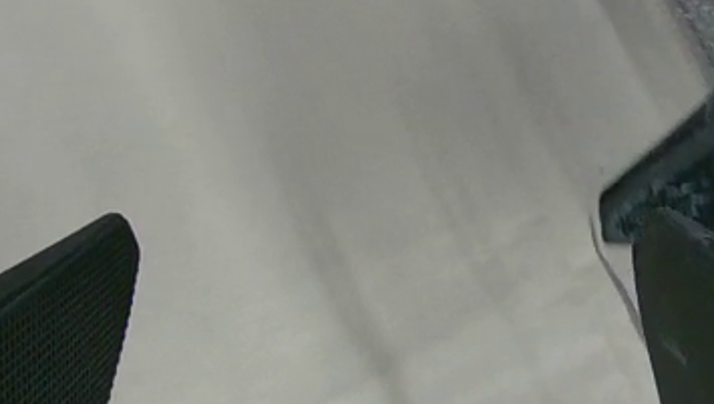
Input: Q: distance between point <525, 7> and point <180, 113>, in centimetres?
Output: 16.8 centimetres
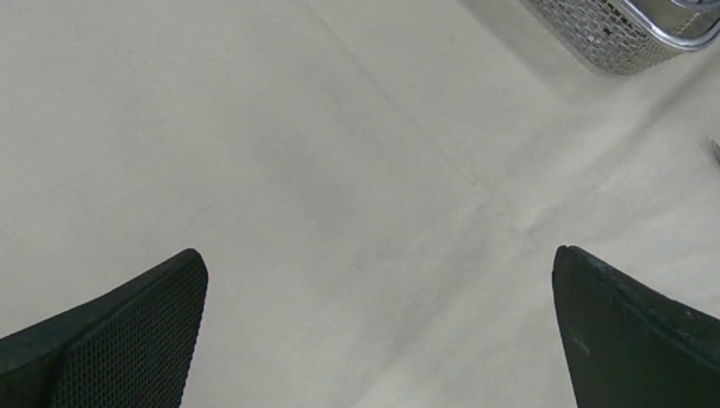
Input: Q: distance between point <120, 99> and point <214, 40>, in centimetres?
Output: 6.2 centimetres
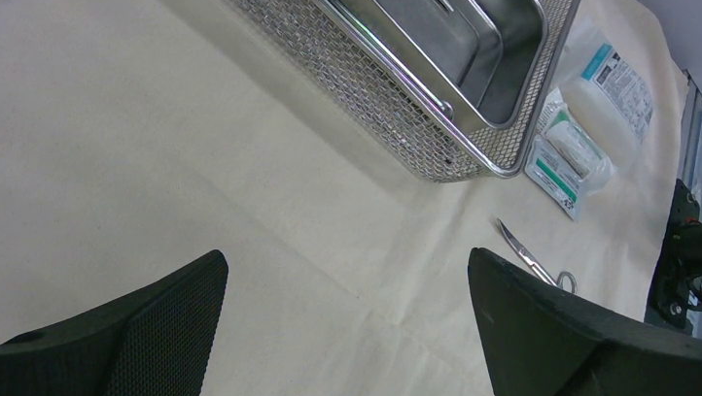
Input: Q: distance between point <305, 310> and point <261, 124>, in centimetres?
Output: 12.2 centimetres
